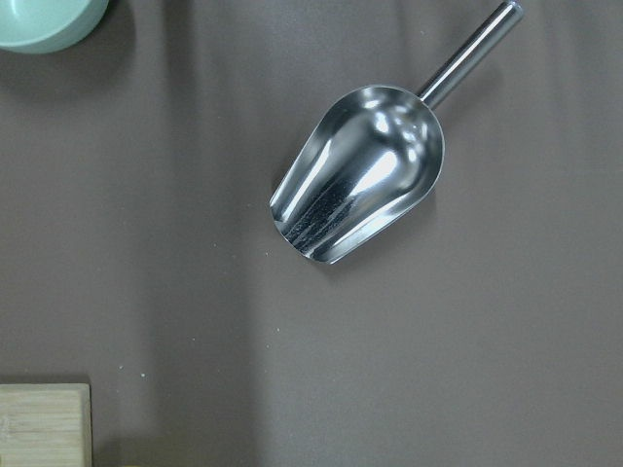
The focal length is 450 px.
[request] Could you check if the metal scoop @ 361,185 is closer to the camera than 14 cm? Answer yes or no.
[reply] no
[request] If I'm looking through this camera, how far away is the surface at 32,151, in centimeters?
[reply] Around 38 cm.
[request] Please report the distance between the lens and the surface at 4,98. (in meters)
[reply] About 0.38 m from the camera.
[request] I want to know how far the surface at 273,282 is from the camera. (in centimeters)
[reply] It's about 37 cm away.
